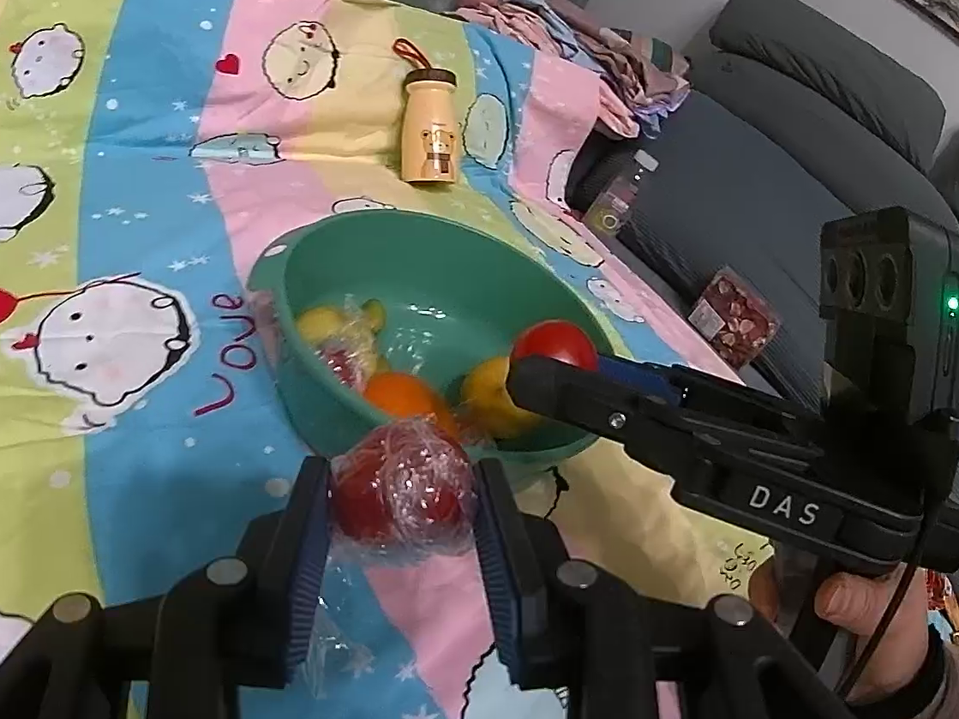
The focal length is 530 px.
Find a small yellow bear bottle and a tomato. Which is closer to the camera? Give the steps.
Small yellow bear bottle: pixel (431, 128), depth ≈ 57.4 cm
Tomato: pixel (549, 343), depth ≈ 17.6 cm
Compare the depths: 17.6 < 57.4
Answer: tomato
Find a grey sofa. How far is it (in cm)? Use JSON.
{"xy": [836, 124], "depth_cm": 69.9}
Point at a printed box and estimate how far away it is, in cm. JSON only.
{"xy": [738, 317], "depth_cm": 64.9}
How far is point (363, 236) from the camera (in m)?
0.347
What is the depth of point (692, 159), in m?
0.776
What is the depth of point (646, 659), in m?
0.057
